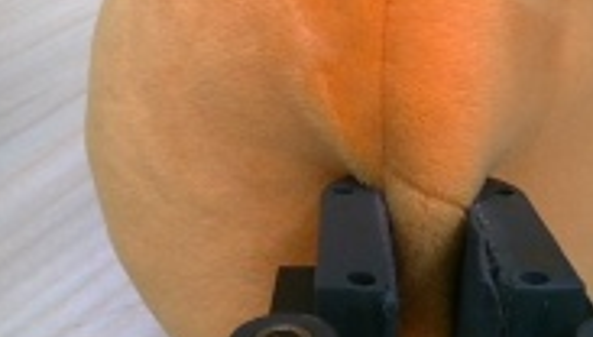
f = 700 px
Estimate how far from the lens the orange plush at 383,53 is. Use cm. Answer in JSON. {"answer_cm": 8.5}
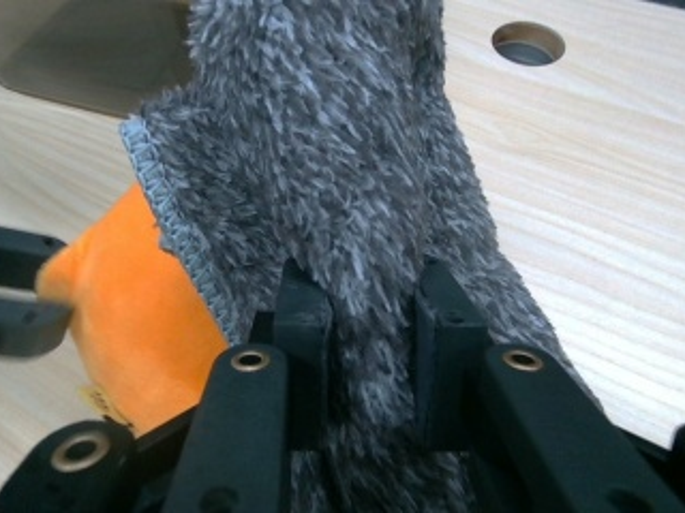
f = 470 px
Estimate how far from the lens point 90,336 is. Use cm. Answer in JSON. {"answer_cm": 12.9}
